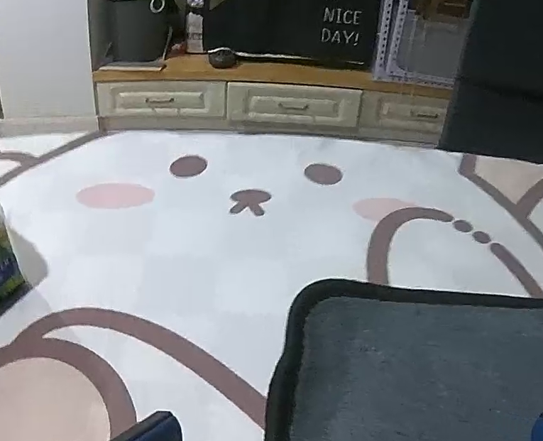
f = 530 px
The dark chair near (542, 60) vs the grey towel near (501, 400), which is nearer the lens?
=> the grey towel
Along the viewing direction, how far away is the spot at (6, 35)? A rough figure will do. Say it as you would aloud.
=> one hundred seventy-seven centimetres
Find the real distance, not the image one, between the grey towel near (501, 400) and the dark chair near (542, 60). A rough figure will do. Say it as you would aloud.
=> ninety-one centimetres
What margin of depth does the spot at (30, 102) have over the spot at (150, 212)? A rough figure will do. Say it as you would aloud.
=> one hundred sixty-three centimetres
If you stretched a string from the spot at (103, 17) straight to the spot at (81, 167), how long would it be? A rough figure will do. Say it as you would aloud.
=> one hundred seventy-four centimetres
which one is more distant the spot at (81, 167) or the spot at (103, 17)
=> the spot at (103, 17)
